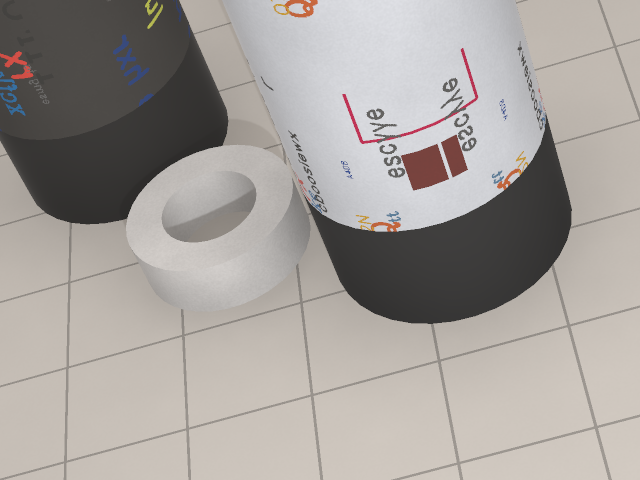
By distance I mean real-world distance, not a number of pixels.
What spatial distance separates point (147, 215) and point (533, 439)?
15.5 cm

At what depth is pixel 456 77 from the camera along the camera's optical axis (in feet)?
1.531

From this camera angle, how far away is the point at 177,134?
1.940 feet

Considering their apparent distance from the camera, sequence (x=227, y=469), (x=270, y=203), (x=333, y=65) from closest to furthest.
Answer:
(x=333, y=65) → (x=227, y=469) → (x=270, y=203)

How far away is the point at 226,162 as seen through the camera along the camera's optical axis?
1.890 feet

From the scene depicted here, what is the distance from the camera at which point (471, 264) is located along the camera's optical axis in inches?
20.03

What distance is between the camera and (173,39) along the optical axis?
22.84 inches

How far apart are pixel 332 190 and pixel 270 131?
0.119m

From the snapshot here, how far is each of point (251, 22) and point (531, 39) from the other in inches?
6.71

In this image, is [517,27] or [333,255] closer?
[517,27]

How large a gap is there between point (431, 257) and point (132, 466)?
0.108 meters

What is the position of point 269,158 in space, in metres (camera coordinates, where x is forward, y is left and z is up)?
(0.571, 0.016, 0.026)

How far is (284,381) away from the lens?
1.728ft

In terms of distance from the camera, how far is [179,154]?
59.5 cm

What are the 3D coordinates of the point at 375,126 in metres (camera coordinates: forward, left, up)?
(0.471, -0.015, 0.030)

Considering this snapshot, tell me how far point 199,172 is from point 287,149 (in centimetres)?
7.9

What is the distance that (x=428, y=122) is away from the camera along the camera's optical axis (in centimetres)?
47.2

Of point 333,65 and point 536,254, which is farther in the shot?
point 536,254

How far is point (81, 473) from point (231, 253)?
0.081 m

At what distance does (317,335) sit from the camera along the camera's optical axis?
1.759 ft

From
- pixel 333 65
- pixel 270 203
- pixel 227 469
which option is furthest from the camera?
pixel 270 203

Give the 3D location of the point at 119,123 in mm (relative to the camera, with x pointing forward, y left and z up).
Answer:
(575, 65, 38)
